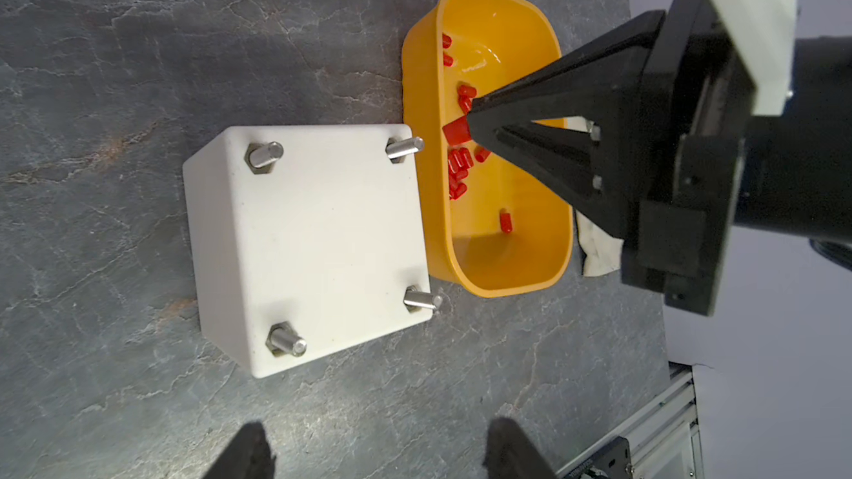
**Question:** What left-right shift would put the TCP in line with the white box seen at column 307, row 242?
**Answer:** left by 1.2 in

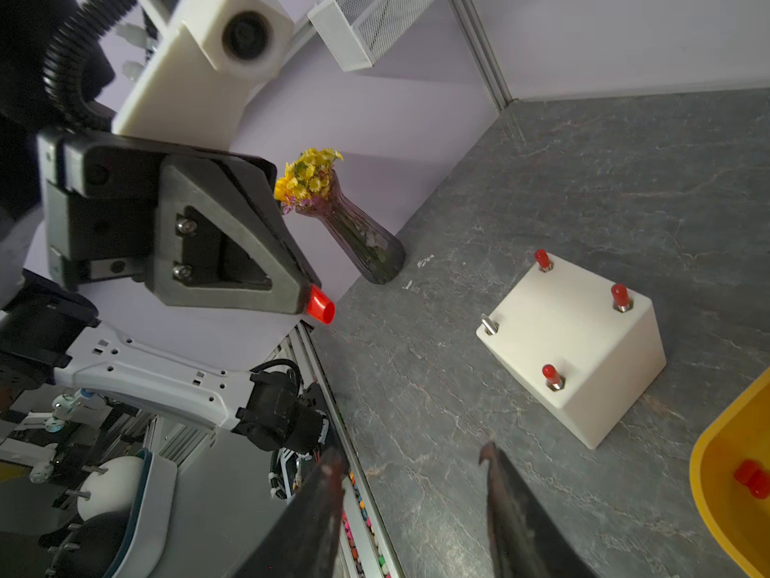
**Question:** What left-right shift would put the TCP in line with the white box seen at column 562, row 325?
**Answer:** right by 5.1 in

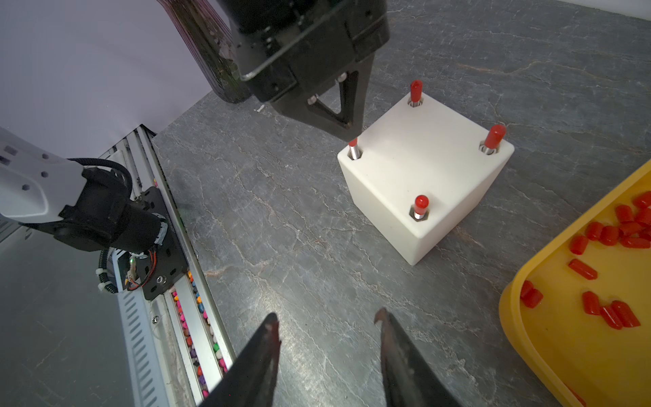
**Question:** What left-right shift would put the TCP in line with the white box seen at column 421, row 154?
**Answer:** right by 3.2 in

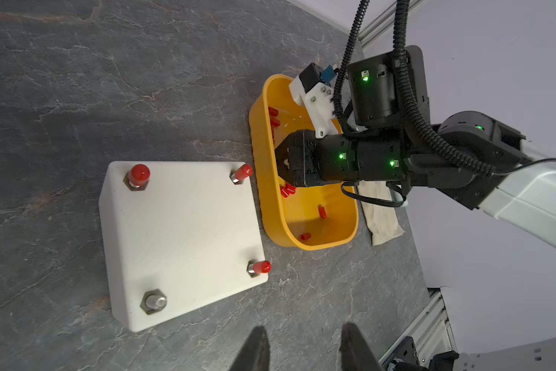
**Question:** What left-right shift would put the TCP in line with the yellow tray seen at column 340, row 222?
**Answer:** right by 2.7 in

